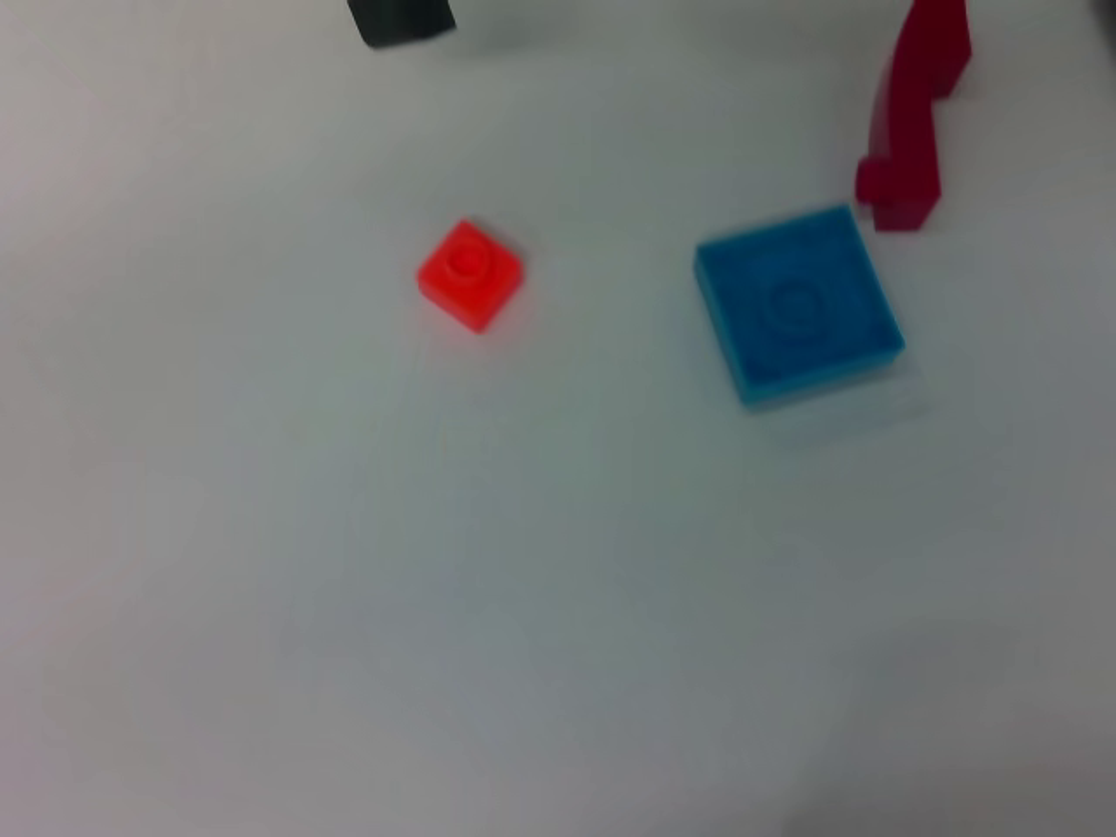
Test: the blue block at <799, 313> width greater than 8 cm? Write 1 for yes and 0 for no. 0
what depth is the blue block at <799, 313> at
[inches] 8.3 in
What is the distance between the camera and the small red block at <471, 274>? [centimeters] 21.5 cm
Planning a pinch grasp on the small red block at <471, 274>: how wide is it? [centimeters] 1.7 cm
